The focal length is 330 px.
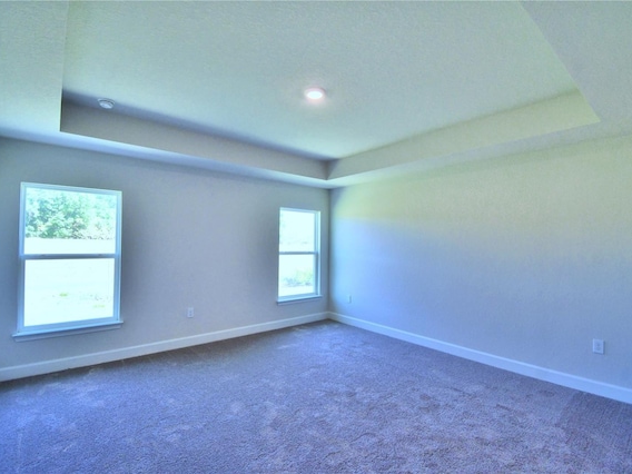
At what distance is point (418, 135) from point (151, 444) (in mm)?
3592

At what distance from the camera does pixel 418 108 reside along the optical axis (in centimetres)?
287

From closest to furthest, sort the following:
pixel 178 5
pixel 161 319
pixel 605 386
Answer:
1. pixel 178 5
2. pixel 605 386
3. pixel 161 319

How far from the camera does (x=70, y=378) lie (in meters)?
3.11

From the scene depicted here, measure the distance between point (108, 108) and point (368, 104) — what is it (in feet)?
7.52

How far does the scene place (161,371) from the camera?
334 centimetres

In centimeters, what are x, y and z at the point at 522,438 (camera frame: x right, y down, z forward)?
(139, 136, 221)

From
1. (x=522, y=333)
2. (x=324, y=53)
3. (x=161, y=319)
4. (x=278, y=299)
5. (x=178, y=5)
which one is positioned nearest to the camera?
(x=178, y=5)

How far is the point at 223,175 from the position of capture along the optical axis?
443 cm

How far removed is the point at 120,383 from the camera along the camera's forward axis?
3049 millimetres

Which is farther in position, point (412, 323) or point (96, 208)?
point (412, 323)

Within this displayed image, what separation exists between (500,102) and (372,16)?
63.4 inches

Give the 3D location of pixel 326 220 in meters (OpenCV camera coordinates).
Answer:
(0.19, -0.28, 5.65)

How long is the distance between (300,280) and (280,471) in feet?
11.8

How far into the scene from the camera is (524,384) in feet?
10.1

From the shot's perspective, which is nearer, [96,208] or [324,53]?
[324,53]

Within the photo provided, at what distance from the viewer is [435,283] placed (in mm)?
4124

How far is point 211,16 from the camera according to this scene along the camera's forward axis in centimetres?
173

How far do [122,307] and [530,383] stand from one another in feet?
14.0

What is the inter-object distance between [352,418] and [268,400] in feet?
2.37

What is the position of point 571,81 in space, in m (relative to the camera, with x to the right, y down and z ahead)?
(1.82, -1.11, 2.33)

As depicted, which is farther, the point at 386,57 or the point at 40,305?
the point at 40,305

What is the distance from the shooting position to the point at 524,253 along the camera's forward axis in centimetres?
337
